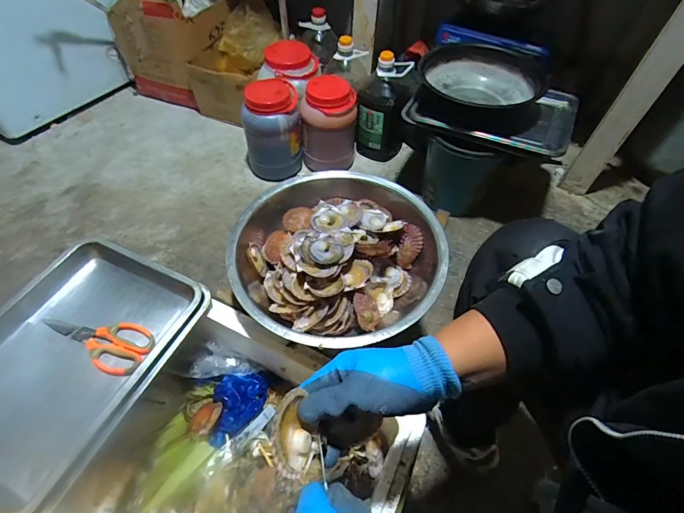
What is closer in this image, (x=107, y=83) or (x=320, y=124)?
(x=320, y=124)

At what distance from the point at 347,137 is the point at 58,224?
0.946 m

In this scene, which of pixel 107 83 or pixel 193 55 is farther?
pixel 107 83

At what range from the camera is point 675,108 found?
110.1 cm

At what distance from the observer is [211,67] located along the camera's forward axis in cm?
148.4

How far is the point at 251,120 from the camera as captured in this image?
1.118m

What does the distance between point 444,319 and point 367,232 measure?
0.393 metres

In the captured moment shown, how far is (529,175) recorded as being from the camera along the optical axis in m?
1.313

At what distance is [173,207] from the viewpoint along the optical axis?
1.206 meters

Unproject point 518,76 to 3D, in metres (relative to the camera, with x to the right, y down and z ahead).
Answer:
(0.492, -0.500, 1.044)

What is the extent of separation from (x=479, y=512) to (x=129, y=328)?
73.6 centimetres

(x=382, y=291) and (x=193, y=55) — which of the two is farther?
(x=193, y=55)

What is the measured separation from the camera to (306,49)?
3.941 ft

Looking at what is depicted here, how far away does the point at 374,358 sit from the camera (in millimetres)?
372

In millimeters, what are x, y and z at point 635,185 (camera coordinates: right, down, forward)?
(996, -241, 1274)

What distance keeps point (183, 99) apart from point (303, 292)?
4.079 feet

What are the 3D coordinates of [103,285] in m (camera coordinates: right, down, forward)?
(-0.441, 0.053, 0.693)

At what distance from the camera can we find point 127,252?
0.705 m

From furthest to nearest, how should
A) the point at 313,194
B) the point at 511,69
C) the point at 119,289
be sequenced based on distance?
the point at 511,69 → the point at 313,194 → the point at 119,289

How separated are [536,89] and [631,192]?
57.3 centimetres

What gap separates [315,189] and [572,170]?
3.240 feet

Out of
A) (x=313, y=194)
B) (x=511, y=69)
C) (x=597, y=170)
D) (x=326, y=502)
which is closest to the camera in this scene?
(x=326, y=502)

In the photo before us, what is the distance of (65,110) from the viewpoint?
59.28 inches
